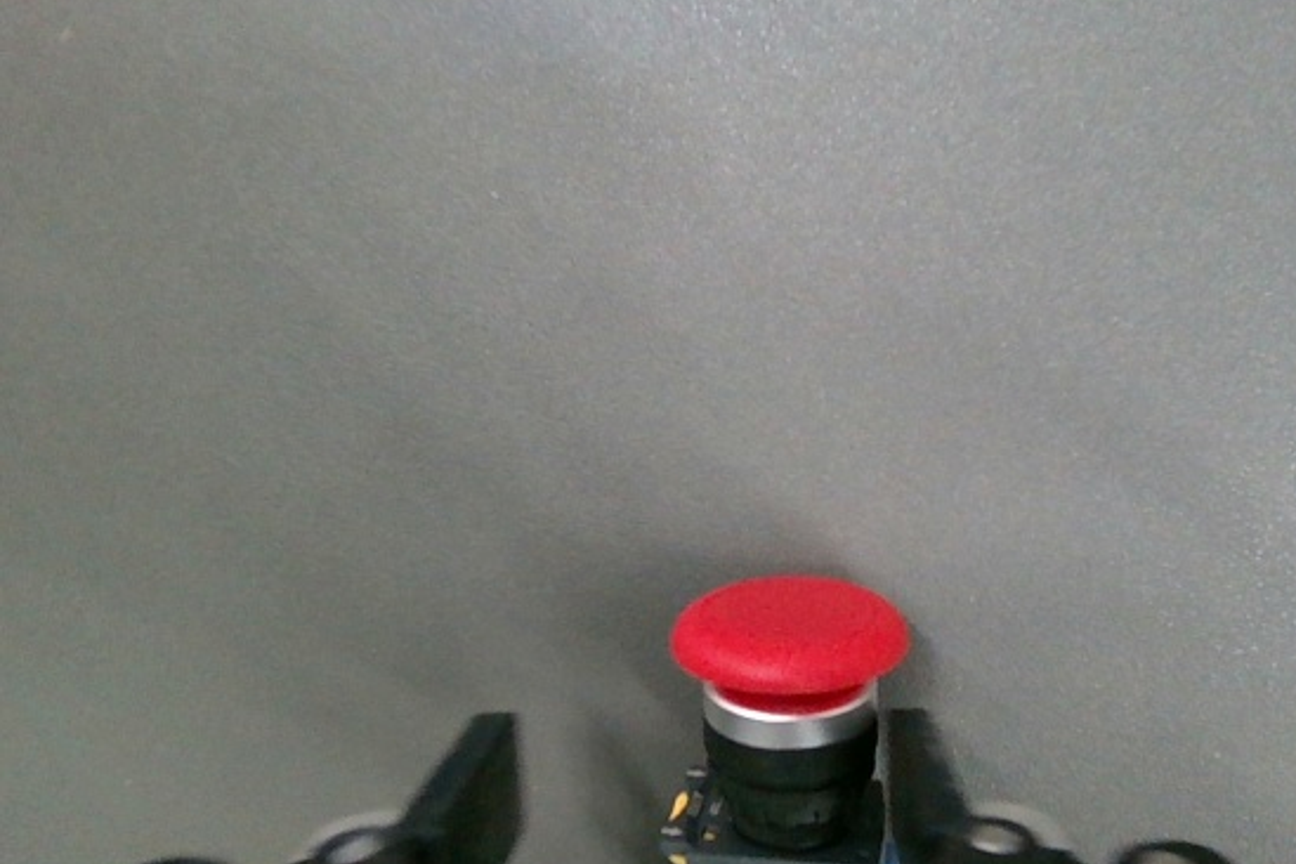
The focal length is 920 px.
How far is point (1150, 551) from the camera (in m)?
0.160
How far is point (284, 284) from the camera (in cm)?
17.5
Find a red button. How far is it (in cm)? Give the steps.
Pixel: (789, 643)
Opposite edges: (671, 645), (907, 645)
Size in pixels = 907 - 671 = 236 px
Physical size ≈ 3.8 cm
Distance = focal length × physical size / size in pixels = 920 × 3.8 / 236 = 14.8 cm
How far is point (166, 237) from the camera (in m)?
0.177
